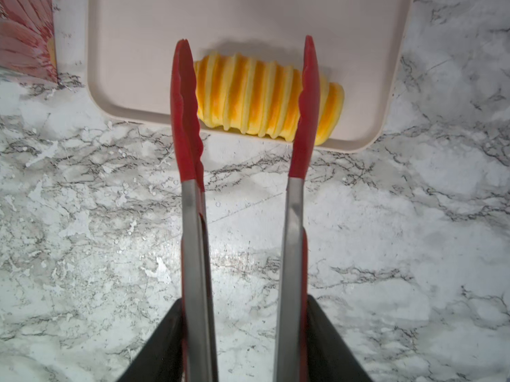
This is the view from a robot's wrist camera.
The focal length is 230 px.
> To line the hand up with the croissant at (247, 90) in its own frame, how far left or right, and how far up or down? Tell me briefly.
It's 0.003 m to the right and 0.065 m up.
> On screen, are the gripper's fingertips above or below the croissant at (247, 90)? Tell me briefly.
The gripper's fingertips appear below the croissant at (247, 90) in the photo.
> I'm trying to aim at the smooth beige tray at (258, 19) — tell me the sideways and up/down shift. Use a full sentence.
Aiming the tool tip at the smooth beige tray at (258, 19) without moving forward requires 0.014 m to the right and 0.122 m up.
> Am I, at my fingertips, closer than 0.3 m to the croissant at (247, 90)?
Yes
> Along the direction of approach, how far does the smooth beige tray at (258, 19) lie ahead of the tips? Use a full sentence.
Along the tool axis, the smooth beige tray at (258, 19) sits beyond the tool tip by 0.213 m.
